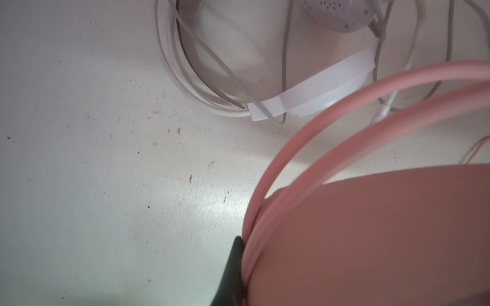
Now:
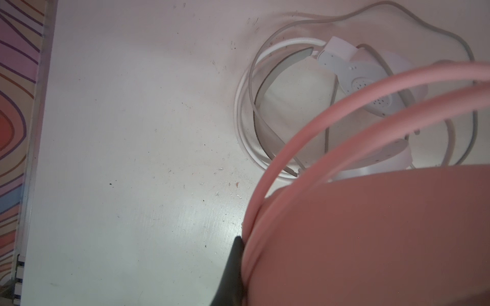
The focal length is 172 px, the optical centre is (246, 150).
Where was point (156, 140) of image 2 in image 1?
[63, 76]
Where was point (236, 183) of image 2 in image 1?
[178, 130]
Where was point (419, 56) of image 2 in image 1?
out of view
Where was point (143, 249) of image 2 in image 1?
[70, 216]
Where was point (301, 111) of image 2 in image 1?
[250, 32]
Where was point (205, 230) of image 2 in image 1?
[145, 188]
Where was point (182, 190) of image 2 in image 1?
[109, 142]
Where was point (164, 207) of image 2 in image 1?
[89, 164]
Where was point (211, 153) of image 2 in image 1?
[141, 92]
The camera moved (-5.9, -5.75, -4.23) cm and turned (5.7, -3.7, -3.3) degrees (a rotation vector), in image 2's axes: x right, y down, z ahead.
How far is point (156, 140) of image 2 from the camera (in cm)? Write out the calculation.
Same point in image 1: (63, 76)
Lens distortion: small, but non-square pixels can throw off triangulation
Estimated depth ≈ 26.5 cm
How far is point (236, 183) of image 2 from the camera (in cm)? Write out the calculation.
Same point in image 1: (178, 130)
Lens distortion: small
Corrected for the turn = (178, 130) rotated by (-5.7, 3.7, 3.3) degrees = (192, 144)
Parallax in x = 192 - 236 = -44 px
Pixels from centre = 192 - 246 = -54 px
Depth = (focal length * move right - pixels from centre * move ahead) / parallax = (172 * (-5.9) - (-54) * (-4.23)) / (-44) = (-1014.8 - 228.42) / (-44) = -1243.22 / (-44) = 28.3 cm
